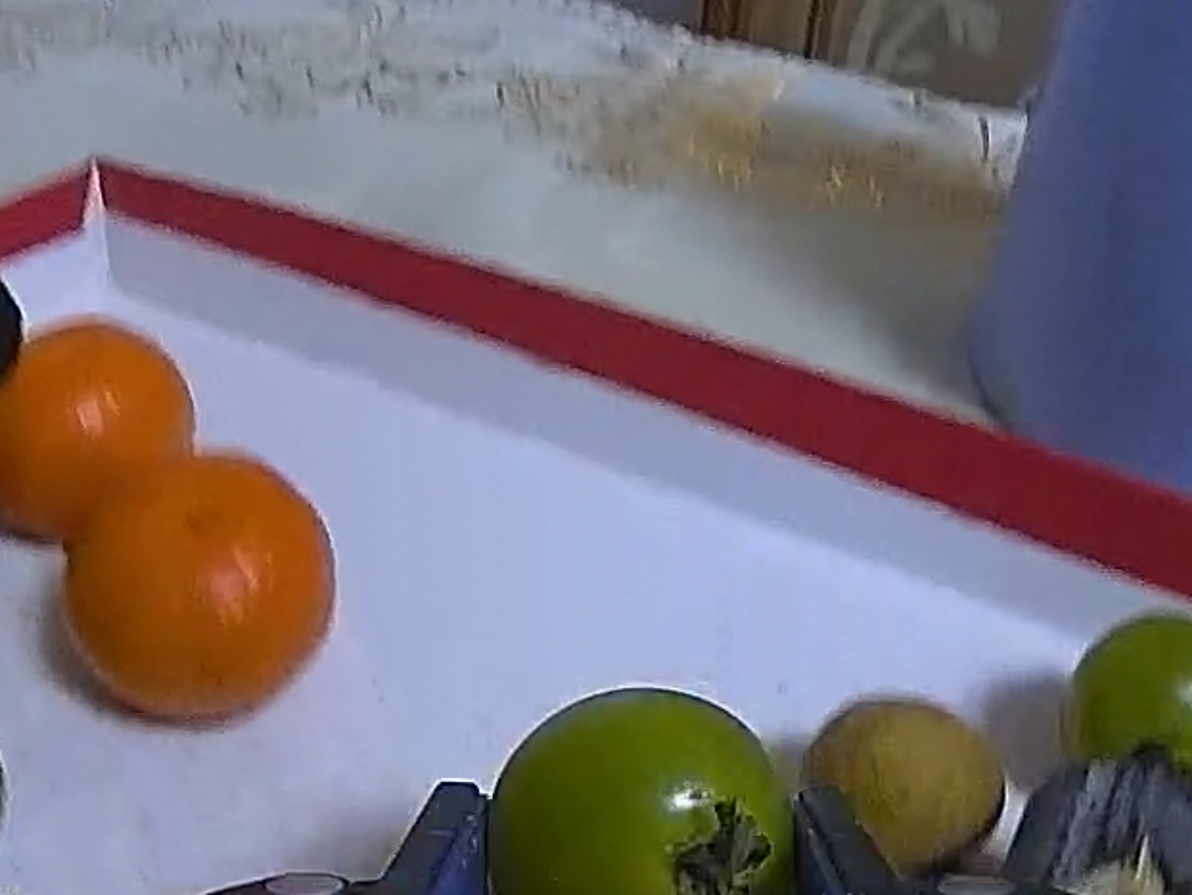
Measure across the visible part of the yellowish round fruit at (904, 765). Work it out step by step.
Physical size ≈ 2.9 cm
Endpoints: (845, 708), (982, 842)
Size in pixels = √((982 − 845)² + (842 − 708)²) = 192 px
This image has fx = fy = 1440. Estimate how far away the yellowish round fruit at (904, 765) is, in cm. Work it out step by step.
Depth = focal length × physical size ÷ size in pixels = 1440 × 2.9 ÷ 192 = 21.8 cm
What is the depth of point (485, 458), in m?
0.296
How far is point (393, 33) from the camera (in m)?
0.546
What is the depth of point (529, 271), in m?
0.379
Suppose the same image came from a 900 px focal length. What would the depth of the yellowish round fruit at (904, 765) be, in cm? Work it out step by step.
Depth = focal length × physical size ÷ size in pixels = 900 × 2.9 ÷ 192 = 13.6 cm
